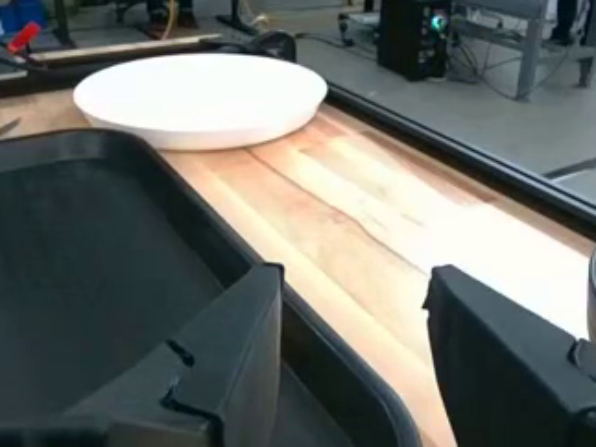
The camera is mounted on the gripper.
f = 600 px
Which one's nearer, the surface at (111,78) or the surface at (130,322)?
the surface at (130,322)
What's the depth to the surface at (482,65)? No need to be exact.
3.80 m
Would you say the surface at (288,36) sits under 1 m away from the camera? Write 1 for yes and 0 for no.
1
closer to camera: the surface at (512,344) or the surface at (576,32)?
the surface at (512,344)
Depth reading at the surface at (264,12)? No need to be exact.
4.89 m
